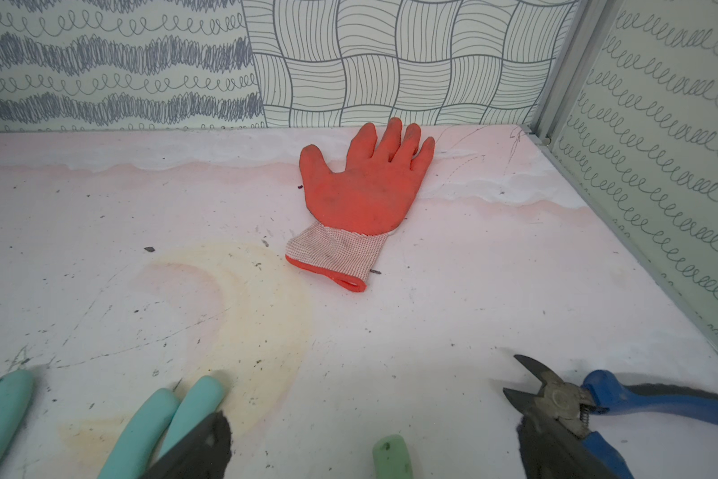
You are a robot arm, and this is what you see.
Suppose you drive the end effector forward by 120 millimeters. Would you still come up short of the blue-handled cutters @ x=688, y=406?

no

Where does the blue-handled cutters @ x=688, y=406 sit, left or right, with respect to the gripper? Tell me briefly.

Right, no doubt.

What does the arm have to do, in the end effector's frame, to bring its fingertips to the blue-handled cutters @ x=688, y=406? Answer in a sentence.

Move the gripper 172 millimeters right, 53 millimeters down and 50 millimeters forward.

